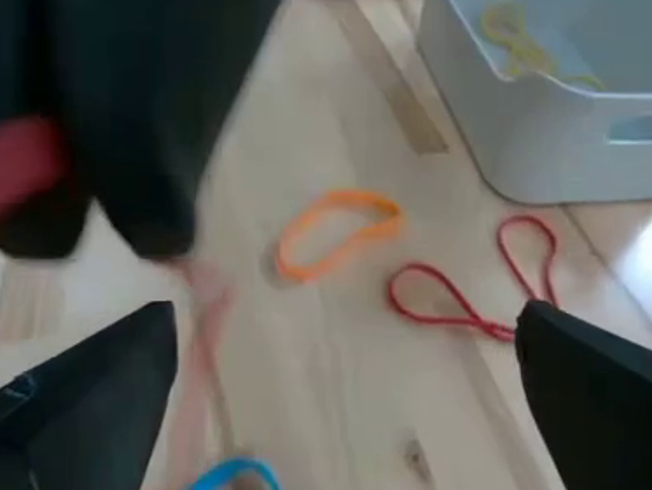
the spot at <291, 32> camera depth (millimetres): 403
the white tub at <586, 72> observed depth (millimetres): 416
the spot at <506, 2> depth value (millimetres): 418
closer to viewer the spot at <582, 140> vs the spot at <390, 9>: spot at <582, 140>
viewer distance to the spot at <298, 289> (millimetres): 267
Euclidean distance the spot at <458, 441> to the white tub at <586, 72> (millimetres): 306
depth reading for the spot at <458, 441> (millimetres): 232
